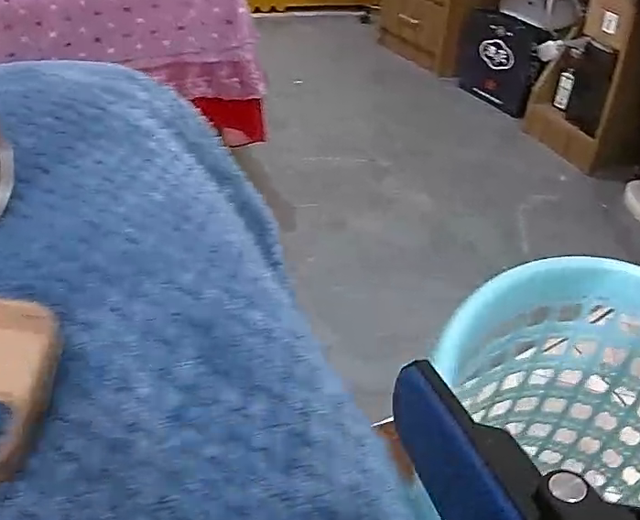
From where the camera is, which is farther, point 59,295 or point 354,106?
point 354,106

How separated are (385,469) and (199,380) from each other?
0.075m

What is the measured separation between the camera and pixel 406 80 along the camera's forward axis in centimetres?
197.4

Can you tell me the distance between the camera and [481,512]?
0.083 m

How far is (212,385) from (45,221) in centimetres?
11.9

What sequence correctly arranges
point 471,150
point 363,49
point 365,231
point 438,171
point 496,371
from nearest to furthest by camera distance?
1. point 496,371
2. point 365,231
3. point 438,171
4. point 471,150
5. point 363,49

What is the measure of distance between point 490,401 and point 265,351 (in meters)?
0.171

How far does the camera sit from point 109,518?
5.89 inches

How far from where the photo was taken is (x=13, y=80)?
344 mm

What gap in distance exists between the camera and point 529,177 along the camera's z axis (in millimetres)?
1508

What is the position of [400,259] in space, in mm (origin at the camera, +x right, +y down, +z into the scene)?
(163, 0, 1133)

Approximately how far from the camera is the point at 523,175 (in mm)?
1513

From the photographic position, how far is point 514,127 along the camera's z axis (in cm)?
177.1

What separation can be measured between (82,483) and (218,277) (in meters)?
0.110

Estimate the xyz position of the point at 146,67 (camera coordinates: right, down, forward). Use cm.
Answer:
(-30.3, -34.7, 93.9)

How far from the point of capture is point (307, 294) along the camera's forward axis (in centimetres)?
101.1

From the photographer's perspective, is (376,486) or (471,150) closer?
(376,486)

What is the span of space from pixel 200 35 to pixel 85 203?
2.631 feet

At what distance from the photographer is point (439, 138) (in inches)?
63.65

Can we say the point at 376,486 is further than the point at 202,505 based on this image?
Yes

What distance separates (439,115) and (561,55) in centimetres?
47.6

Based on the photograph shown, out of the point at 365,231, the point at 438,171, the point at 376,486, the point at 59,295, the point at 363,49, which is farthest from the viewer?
the point at 363,49

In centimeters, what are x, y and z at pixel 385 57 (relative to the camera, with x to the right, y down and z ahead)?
(28.7, -78.8, 215.3)
